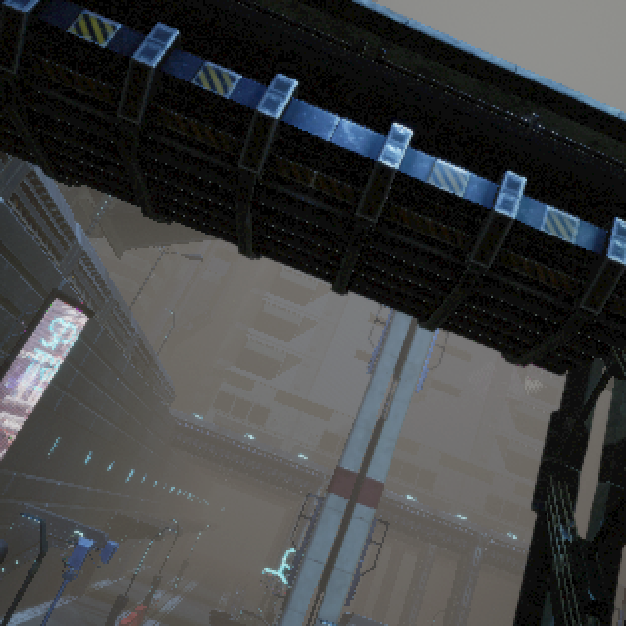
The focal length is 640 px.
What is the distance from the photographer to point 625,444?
8.50m

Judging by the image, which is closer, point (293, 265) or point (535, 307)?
point (535, 307)

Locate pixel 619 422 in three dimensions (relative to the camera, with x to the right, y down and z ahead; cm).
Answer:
(432, 152, 857)

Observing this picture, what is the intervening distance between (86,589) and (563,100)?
49930 mm

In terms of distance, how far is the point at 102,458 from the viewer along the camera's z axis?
39.0 metres

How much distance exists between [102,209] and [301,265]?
24513 mm

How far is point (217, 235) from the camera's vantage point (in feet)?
28.8

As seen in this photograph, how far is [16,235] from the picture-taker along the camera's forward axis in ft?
61.6

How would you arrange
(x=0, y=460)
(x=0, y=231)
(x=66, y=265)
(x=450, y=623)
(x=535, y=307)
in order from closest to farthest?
(x=535, y=307), (x=0, y=231), (x=66, y=265), (x=0, y=460), (x=450, y=623)

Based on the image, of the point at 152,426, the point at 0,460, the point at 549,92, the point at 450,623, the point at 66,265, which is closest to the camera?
the point at 549,92

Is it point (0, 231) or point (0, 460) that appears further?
point (0, 460)

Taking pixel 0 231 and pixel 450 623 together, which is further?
pixel 450 623

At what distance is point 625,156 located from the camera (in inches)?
268

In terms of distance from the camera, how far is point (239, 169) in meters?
6.94

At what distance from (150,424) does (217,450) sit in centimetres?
1008

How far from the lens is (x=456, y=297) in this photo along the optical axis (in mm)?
7294

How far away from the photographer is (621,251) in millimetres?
6359

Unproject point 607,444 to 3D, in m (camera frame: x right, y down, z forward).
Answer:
(4.18, 1.83, 8.69)

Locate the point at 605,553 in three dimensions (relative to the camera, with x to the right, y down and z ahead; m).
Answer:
(3.79, 3.06, 8.10)

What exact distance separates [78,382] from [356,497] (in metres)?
12.4

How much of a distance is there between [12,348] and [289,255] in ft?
50.4

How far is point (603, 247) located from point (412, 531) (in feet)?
168

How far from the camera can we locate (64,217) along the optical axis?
22055 millimetres
